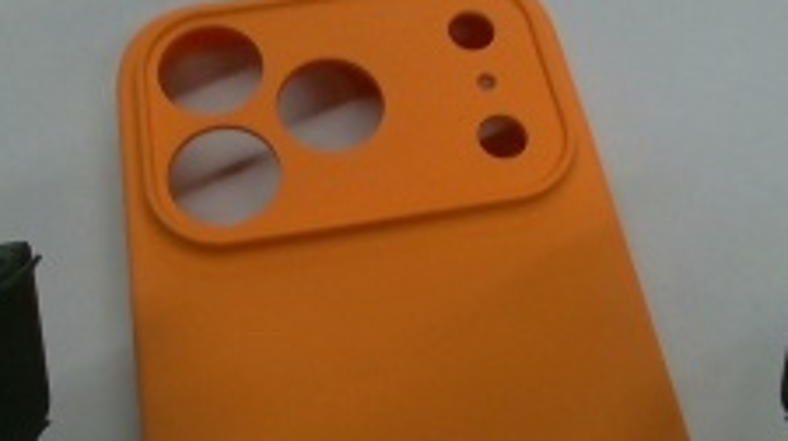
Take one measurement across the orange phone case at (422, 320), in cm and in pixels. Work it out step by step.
Real span ≈ 7.6 cm
Edges: (134, 345), (643, 302)
Span in the image = √((643 − 134)² + (345 − 302)²) = 511 px
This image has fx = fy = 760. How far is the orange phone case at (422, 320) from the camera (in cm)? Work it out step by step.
Depth = focal length × real span ÷ span in the image = 760 × 7.6 ÷ 511 = 11.3 cm
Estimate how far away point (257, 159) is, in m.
0.131
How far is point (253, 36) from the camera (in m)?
0.128
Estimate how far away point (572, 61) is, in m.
0.141
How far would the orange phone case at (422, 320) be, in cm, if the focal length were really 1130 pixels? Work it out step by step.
Depth = focal length × real span ÷ span in the image = 1130 × 7.6 ÷ 511 = 16.8 cm
